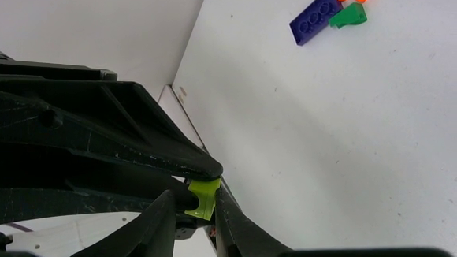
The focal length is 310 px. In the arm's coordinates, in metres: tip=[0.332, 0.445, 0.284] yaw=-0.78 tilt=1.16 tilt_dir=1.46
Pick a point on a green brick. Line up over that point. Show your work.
Green brick: pixel (352, 14)
Where the gripper would land: (195, 194)
Error right in the image ≈ -0.059 m (measured in the arm's xy plane; from this camera angle, the point appears right of the landing spot)
Error up in the image ≈ 0.149 m
Image right, in the arm's axes = (cos(yaw), sin(yaw)) = (cos(-0.78), sin(-0.78)) = (0.711, -0.703)
Image up, in the arm's axes = (-sin(yaw), cos(yaw)) = (0.703, 0.711)
Move = error right × image right + error up × image up = -0.059 × (0.711, -0.703) + 0.149 × (0.703, 0.711) = (0.063, 0.147) m
New position = tip + move = (0.332, 0.445) + (0.063, 0.147) = (0.395, 0.592) m
Length of the move = √(0.063² + 0.147²) = 0.160 m
Already lined up (within 0.02 m)? 0.160 ≥ 0.02, so no
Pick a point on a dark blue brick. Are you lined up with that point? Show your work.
Dark blue brick: pixel (312, 21)
Where the gripper would land: (195, 194)
Error right in the image ≈ -0.111 m (measured in the arm's xy plane; from this camera angle, the point appears right of the landing spot)
Error up in the image ≈ 0.158 m
Image right, in the arm's axes = (cos(yaw), sin(yaw)) = (cos(-0.78), sin(-0.78)) = (0.711, -0.703)
Image up, in the arm's axes = (-sin(yaw), cos(yaw)) = (0.703, 0.711)
Move = error right × image right + error up × image up = -0.111 × (0.711, -0.703) + 0.158 × (0.703, 0.711) = (0.032, 0.190) m
New position = tip + move = (0.332, 0.445) + (0.032, 0.190) = (0.364, 0.635) m
Length of the move = √(0.032² + 0.190²) = 0.193 m
Lined up (within 0.02 m)? 0.193 ≥ 0.02, so no
